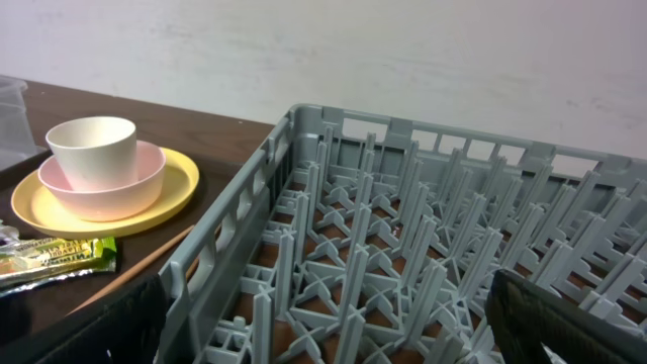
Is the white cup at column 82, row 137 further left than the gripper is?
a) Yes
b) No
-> a) Yes
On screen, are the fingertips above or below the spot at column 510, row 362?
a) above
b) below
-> a) above
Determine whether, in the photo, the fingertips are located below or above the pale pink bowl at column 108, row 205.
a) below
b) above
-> a) below
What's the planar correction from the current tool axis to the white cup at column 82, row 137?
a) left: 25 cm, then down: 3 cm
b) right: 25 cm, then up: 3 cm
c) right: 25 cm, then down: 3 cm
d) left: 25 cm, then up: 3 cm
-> a) left: 25 cm, then down: 3 cm
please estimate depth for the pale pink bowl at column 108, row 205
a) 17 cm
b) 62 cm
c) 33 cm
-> c) 33 cm
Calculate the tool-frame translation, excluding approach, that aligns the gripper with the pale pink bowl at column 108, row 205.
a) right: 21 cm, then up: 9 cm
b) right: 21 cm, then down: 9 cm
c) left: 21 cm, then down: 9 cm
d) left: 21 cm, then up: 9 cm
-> c) left: 21 cm, then down: 9 cm
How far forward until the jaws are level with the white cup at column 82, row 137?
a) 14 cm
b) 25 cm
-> b) 25 cm
